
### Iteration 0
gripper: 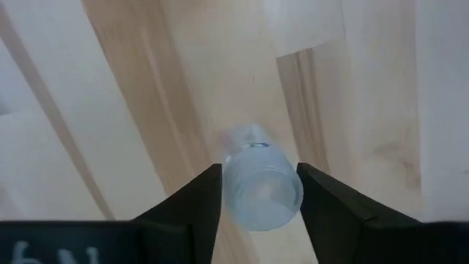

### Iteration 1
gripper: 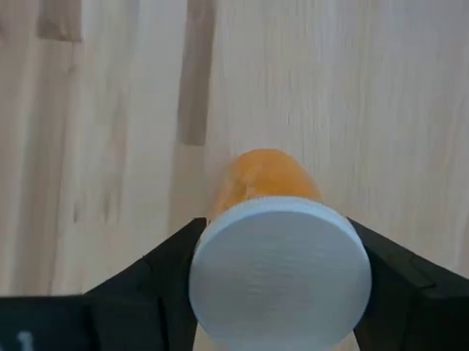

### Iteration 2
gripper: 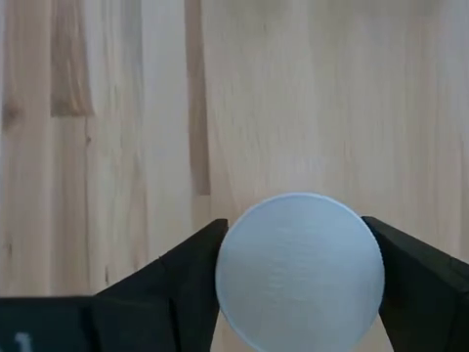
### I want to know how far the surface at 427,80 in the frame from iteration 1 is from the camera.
0.16 m, roughly.

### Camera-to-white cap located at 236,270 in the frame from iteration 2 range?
About 0.08 m.

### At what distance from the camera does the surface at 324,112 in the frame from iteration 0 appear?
Looks like 0.15 m.

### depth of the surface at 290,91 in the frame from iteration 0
0.15 m or so.

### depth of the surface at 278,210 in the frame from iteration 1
Approximately 0.07 m.

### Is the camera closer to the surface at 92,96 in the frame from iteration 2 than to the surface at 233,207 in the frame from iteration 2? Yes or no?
No

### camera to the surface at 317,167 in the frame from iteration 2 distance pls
Somewhere near 0.17 m.

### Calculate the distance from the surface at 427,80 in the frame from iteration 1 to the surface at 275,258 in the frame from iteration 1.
About 0.14 m apart.

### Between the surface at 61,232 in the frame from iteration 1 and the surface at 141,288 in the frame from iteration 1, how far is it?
0.26 m

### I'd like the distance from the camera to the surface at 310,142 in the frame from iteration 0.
0.16 m.

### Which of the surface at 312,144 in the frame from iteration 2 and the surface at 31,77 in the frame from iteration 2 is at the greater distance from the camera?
The surface at 31,77 in the frame from iteration 2 is deeper.

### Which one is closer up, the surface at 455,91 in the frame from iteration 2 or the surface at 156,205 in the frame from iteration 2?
It looks like the surface at 455,91 in the frame from iteration 2 is nearer.

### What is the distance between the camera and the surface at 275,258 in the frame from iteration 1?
0.08 m.

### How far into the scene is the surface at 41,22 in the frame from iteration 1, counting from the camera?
Somewhere near 0.28 m.

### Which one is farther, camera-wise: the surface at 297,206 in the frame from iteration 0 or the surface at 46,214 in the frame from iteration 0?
That's the surface at 46,214 in the frame from iteration 0.

